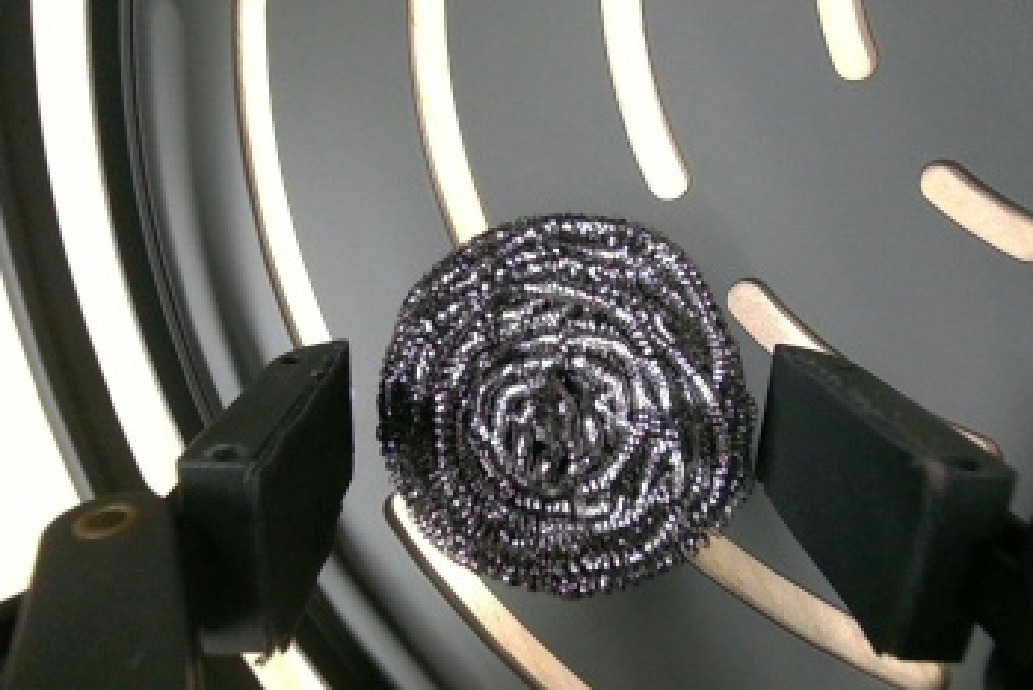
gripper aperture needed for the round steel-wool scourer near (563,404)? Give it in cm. 4.9 centimetres
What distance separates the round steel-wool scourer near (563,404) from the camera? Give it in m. 0.082 metres
